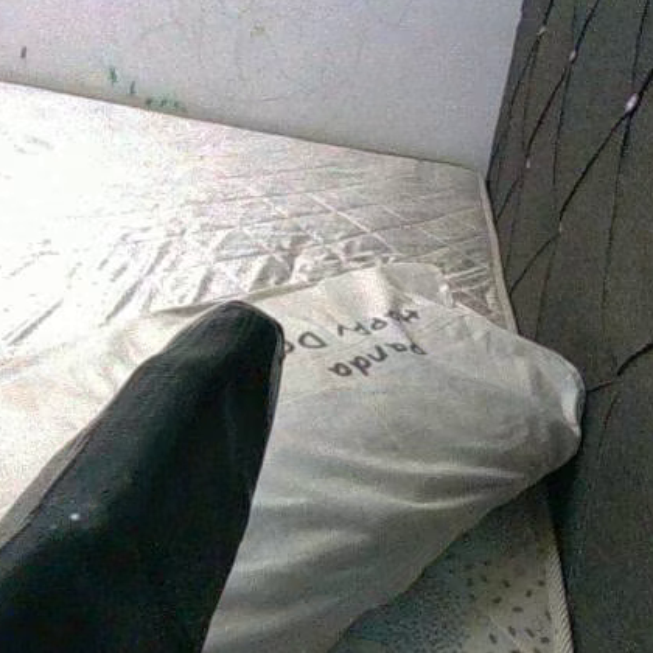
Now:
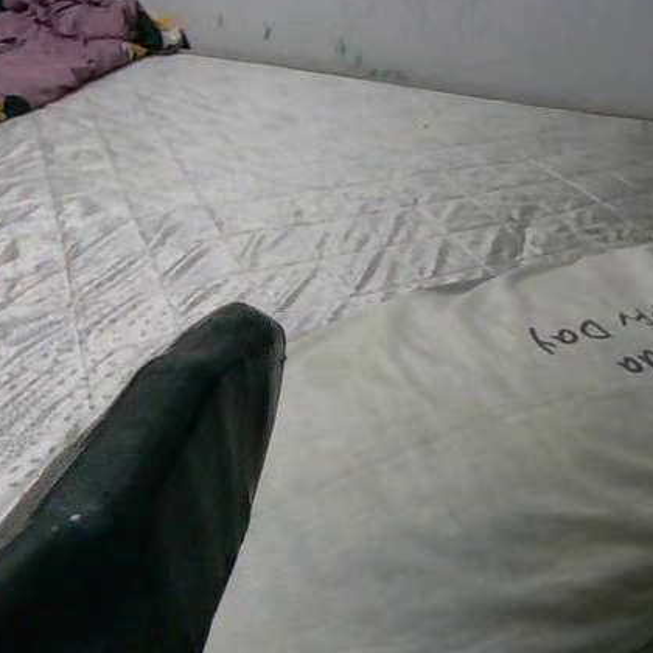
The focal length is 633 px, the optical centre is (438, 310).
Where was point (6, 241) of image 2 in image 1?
out of view
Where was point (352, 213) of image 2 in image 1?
[110, 243]
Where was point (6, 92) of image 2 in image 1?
out of view
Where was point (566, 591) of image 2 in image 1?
[261, 577]
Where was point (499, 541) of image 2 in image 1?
hidden
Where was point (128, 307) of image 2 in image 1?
out of view
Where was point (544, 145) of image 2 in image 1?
[322, 179]
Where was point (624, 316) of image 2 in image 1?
[342, 327]
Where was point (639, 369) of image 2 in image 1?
[348, 373]
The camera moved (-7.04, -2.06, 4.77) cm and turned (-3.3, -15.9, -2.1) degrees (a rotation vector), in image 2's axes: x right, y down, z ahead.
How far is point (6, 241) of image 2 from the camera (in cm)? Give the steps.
Same point in image 1: out of view, so can't triangulate
Depth by eye ≈ 81.4 cm
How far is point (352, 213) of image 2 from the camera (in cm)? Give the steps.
Same point in image 1: (110, 243)
Lens distortion: small
Without the rotation = (110, 243) rotated by (3.3, 15.9, 2.1) degrees = (311, 206)
Disparity in x = 311 − 352 = -41 px
Pixels from centre = 311 − 438 = -127 px
Depth = (focal length × move right − pixels from centre × move ahead) / disparity = (633 × (-7.04) − (-127) × 4.77) / (-41) = (-4456.32 − (-605.79)) / (-41) = -3850.53 / (-41) = 93.9 cm
